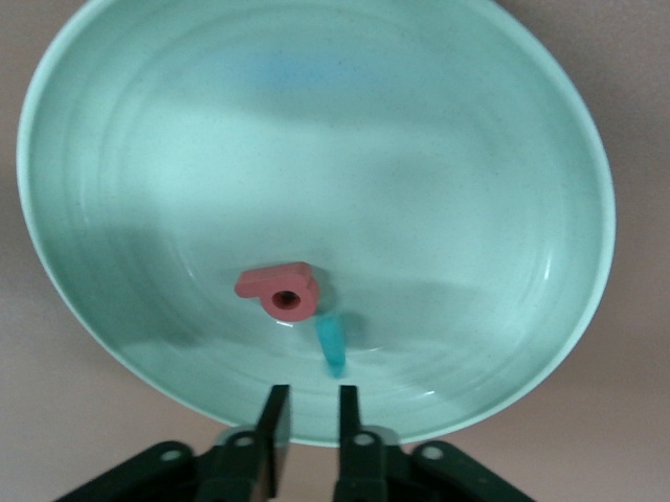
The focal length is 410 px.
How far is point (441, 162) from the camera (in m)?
0.135
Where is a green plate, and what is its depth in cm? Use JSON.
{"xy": [441, 157], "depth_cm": 13.4}
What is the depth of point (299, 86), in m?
0.127
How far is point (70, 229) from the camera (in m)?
0.152
